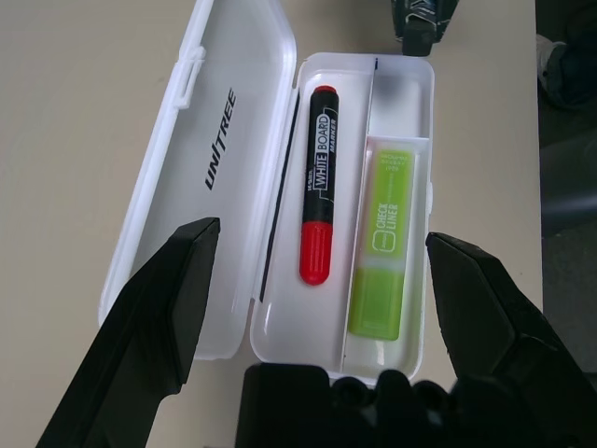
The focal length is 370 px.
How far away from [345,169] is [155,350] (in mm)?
169

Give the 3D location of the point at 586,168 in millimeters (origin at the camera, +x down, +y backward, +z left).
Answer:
(-55, -356, -281)

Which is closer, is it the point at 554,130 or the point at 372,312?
the point at 372,312

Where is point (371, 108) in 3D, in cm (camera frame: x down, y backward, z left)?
(-7.6, -24.0, -4.8)

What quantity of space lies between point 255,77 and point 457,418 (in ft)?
0.643

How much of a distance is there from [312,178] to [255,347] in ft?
0.322

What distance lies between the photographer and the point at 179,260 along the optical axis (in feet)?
0.302

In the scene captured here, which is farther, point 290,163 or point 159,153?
point 290,163

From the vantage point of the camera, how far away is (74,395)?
0.063 meters

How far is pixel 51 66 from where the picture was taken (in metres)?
0.299

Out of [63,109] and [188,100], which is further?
[63,109]

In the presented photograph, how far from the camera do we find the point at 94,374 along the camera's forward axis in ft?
0.216

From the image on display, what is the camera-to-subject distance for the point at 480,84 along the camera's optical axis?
23.9 cm

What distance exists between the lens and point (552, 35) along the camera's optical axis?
1.067 m

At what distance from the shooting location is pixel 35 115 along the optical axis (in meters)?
0.281

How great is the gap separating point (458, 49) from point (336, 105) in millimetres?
99

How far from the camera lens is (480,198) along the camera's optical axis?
21.2 cm

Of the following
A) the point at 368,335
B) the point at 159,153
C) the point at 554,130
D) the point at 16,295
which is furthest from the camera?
the point at 554,130

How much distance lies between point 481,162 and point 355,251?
9.5 cm

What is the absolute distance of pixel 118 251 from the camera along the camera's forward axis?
12.2 centimetres

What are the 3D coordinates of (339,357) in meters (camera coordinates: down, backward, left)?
(0.068, -0.191, -0.021)

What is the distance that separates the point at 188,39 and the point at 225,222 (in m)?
0.082

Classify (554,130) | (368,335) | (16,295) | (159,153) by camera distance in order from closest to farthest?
1. (159,153)
2. (368,335)
3. (16,295)
4. (554,130)
